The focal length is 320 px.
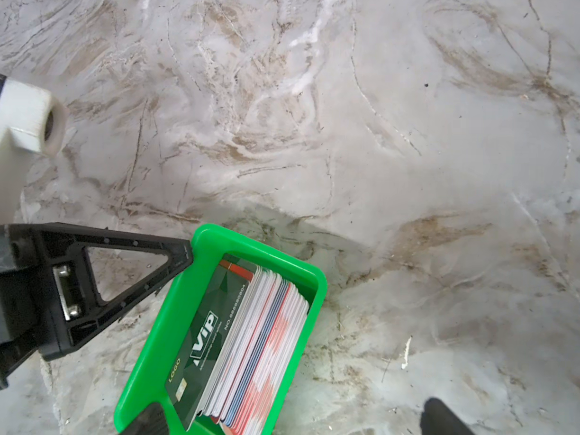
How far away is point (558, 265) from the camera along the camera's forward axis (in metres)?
0.188

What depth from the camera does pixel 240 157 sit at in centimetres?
27.1

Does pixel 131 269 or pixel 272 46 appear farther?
pixel 272 46

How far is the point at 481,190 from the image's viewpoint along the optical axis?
21.2 cm

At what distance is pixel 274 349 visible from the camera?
7.04 inches

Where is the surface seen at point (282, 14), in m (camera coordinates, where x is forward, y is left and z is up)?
(0.304, 0.007, 0.174)

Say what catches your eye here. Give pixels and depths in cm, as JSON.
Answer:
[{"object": "cards", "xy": [255, 342], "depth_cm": 17.8}]

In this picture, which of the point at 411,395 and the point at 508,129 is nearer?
the point at 411,395

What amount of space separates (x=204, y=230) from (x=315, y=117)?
12.5 centimetres

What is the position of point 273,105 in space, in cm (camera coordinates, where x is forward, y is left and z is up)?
(27.7, 1.4, 8.9)

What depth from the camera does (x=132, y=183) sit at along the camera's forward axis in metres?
0.294

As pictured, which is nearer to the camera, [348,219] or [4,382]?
[4,382]

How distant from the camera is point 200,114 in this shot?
296 mm

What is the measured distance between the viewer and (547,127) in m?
0.213

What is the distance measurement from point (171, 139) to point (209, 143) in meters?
0.041

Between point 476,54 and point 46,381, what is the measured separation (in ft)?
1.366

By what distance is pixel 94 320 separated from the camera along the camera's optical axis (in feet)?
0.571

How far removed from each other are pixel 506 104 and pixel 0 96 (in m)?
0.302
